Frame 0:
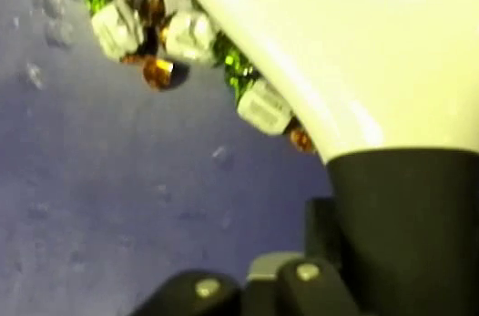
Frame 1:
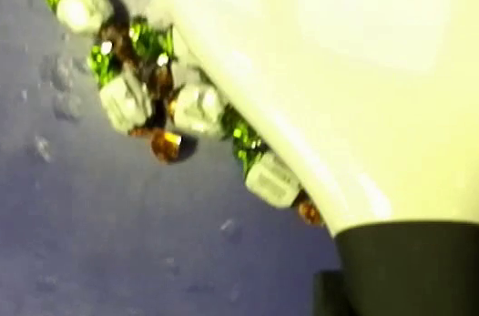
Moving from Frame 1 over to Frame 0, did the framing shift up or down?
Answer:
Down
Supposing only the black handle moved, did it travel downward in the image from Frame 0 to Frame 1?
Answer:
Yes
